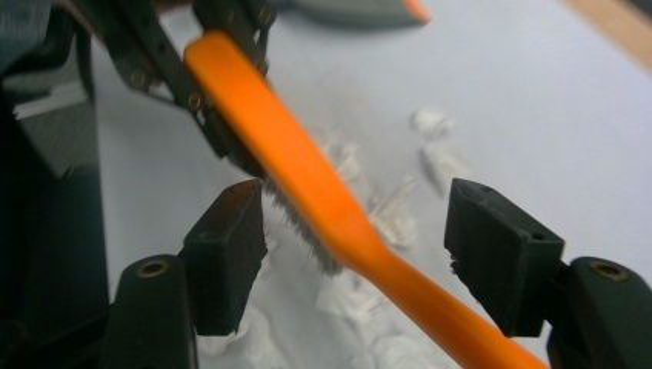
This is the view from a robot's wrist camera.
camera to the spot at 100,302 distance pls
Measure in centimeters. The spot at 100,302 sits about 23 centimeters away.
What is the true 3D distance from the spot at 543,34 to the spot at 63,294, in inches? About 19 inches, straight-line.
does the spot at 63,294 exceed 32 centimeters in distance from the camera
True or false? false
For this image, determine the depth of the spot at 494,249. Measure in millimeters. 78 millimeters, roughly.
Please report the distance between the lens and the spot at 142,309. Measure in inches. About 2 inches.
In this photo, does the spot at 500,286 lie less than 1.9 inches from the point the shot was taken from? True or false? false
